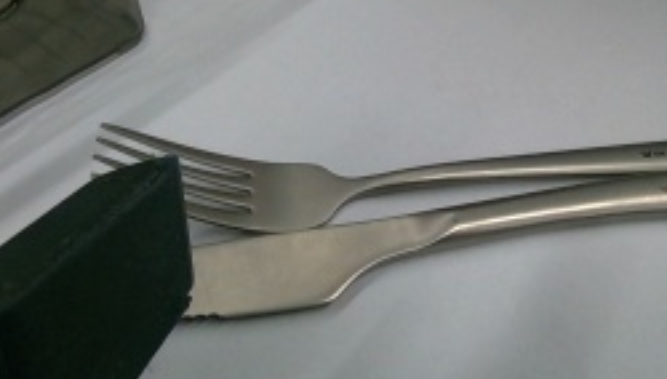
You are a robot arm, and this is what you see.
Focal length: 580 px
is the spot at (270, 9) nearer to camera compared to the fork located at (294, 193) no
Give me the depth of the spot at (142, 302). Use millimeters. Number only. 79
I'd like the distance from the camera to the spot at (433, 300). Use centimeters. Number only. 15.1
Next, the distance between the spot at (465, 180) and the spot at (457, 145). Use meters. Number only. 0.015
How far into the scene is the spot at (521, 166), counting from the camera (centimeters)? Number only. 17.2
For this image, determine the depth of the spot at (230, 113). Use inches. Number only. 7.4
